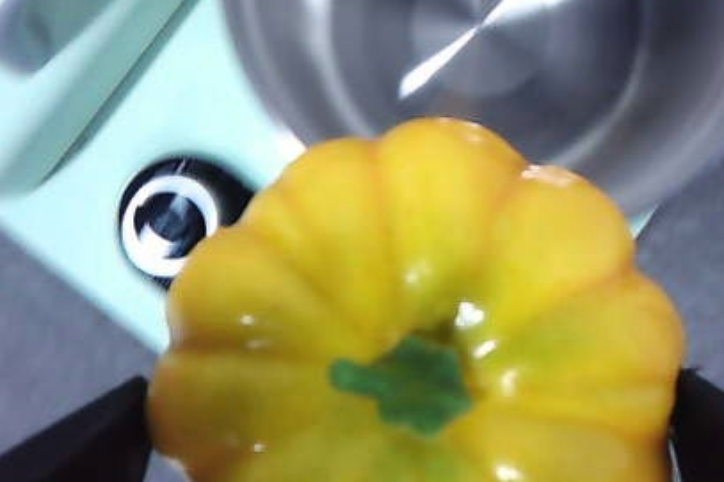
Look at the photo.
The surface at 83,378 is 0.0 in above the table.
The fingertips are 9.1 in off the table.
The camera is 14.0 in above the table.
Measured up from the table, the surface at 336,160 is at 9.5 in.
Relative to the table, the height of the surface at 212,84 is 2.2 in.
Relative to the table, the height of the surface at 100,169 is 2.2 in.
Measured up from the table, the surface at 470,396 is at 10.1 in.
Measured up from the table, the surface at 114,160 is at 2.2 in.
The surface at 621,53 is 3.8 in above the table.
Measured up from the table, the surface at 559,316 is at 9.9 in.
